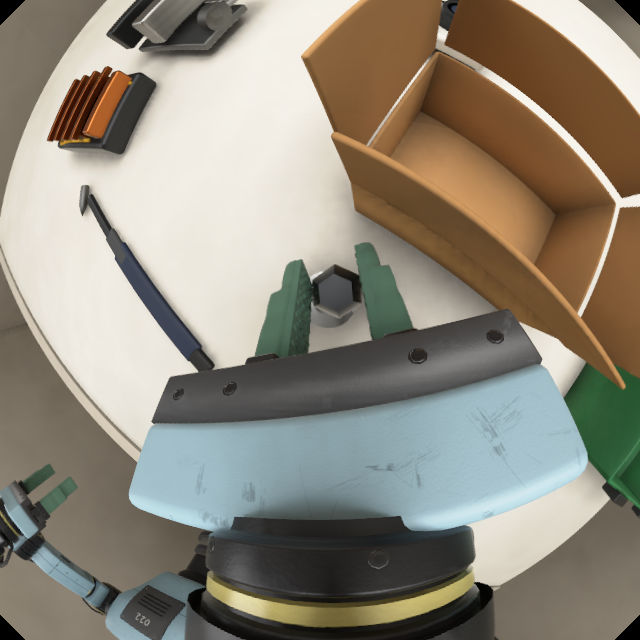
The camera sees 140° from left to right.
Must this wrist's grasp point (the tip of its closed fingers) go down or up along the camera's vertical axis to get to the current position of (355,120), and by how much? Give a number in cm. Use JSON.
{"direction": "up", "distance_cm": 5.6}

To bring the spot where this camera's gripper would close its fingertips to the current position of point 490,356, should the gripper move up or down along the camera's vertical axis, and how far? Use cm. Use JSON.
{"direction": "down", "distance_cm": 4.0}

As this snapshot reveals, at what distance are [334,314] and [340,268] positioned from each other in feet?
0.083

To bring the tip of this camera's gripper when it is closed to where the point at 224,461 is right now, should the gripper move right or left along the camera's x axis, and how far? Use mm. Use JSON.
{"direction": "left", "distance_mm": 29}

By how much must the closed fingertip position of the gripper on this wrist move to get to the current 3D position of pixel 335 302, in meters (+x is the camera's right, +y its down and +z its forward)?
(0.001, 0.022, -0.012)

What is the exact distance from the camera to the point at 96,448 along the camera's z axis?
3.636 ft

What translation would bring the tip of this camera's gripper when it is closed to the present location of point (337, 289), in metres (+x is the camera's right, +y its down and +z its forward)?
(0.002, 0.015, -0.014)

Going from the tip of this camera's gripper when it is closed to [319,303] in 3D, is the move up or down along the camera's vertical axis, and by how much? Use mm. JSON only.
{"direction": "down", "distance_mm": 22}

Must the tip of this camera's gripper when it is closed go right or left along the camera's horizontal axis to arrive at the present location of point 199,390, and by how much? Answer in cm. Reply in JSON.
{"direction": "left", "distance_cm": 4.4}

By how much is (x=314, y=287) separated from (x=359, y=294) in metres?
0.025

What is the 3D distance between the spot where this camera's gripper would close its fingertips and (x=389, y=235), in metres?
0.098

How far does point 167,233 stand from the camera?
252 millimetres

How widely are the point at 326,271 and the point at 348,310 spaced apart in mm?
24

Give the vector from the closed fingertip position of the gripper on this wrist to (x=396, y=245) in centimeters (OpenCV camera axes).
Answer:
(6.0, -3.5, 6.9)

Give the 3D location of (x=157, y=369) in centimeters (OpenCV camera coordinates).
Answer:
(-21.2, 6.5, 29.3)

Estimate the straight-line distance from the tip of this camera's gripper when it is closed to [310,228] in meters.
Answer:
0.095

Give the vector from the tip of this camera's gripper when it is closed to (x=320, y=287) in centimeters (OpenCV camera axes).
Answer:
(-0.7, 1.4, -1.3)

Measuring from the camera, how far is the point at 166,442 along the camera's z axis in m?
0.058

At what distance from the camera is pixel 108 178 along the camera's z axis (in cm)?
25.1

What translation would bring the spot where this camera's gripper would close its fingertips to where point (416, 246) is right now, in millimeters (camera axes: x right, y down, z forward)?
(74, -31, 56)
